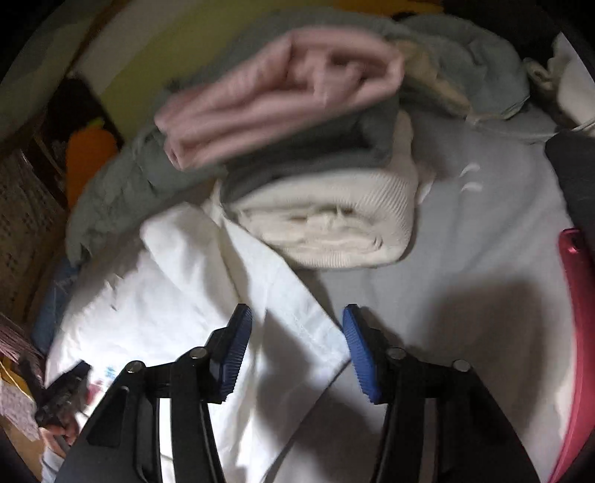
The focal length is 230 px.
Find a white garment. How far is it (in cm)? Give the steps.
Position in the image: (339, 219)
Edge pixels: (323, 172), (373, 265)
Size in pixels = sqrt((373 - 323)^2 + (265 - 172)^2) = 106 px
Real size ≈ 6.7 cm
Depth = focal length * real size / size in pixels = 230 * 6.7 / 106 = 14.5 cm
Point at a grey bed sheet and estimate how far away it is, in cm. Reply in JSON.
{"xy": [478, 291], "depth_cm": 9.4}
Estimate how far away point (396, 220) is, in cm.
12.3
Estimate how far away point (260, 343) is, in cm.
14.6
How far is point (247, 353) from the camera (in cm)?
14.6
